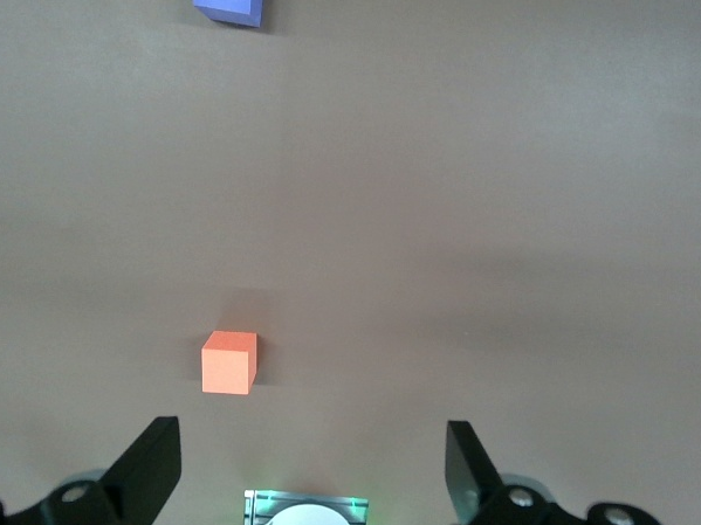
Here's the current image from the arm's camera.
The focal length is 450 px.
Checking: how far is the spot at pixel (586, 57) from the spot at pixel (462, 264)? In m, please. As the crow flies, the spot at pixel (586, 57) to the spot at pixel (462, 264) is 0.292 m.
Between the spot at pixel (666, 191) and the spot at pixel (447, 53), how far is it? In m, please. distance from the spot at pixel (447, 53) to the spot at pixel (666, 191) is roughly 0.342 m
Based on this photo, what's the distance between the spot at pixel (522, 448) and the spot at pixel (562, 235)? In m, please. The distance of the spot at pixel (522, 448) from the spot at pixel (562, 235) is about 0.338 m.
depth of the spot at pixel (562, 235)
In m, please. The spot at pixel (562, 235) lies at roughly 0.606 m from the camera.
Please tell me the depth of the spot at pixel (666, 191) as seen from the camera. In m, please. The camera sees the spot at pixel (666, 191) at a depth of 0.592 m.
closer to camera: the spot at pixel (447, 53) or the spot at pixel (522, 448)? In this photo, of the spot at pixel (447, 53) and the spot at pixel (522, 448), the one closer to the camera is the spot at pixel (447, 53).
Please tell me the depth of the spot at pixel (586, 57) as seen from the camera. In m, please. From the lens, the spot at pixel (586, 57) is about 0.545 m away.
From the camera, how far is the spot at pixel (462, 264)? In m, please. From the viewpoint of this photo, the spot at pixel (462, 264) is 0.614 m away.
